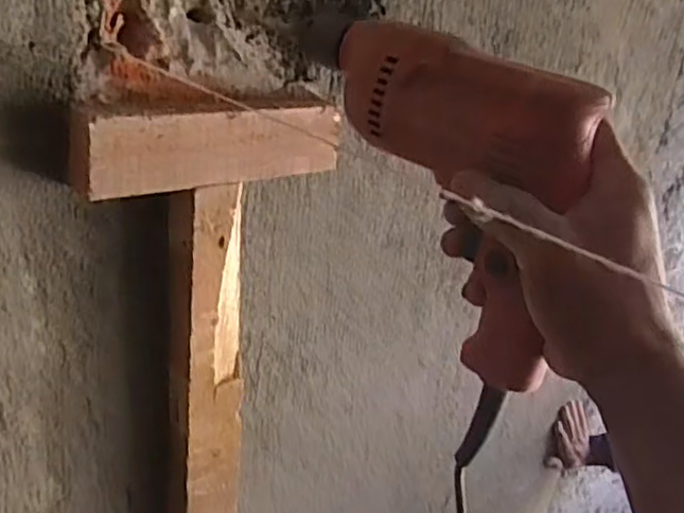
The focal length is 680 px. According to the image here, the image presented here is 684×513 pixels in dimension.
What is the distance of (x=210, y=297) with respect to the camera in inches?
21.83

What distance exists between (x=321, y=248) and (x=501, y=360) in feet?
1.091

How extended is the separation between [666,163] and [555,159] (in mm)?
987

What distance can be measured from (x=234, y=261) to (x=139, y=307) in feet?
0.285

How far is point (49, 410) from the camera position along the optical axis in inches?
21.21

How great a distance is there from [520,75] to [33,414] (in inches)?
17.34

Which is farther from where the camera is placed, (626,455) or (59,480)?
(59,480)

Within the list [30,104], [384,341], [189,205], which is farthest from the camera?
[384,341]

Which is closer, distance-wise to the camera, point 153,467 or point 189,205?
point 189,205

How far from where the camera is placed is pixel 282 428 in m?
0.744

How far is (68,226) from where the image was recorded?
0.490 m

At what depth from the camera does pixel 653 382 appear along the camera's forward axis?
0.311 metres

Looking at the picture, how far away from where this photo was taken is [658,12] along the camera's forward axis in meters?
0.978

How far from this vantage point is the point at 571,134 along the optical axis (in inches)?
12.63

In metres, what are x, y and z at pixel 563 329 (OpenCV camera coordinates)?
(0.108, 0.035, 0.330)

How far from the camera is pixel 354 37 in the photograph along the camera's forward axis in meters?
0.398

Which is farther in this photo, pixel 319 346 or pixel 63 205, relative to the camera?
pixel 319 346

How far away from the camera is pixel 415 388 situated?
0.897 m

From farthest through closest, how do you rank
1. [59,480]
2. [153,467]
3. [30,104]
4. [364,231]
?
1. [364,231]
2. [153,467]
3. [59,480]
4. [30,104]

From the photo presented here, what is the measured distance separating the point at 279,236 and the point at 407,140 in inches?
11.12

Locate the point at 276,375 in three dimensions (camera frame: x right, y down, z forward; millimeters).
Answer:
(-68, 124, 703)

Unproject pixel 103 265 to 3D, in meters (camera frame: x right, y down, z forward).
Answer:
(-0.183, 0.007, 0.521)

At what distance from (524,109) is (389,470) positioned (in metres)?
0.710
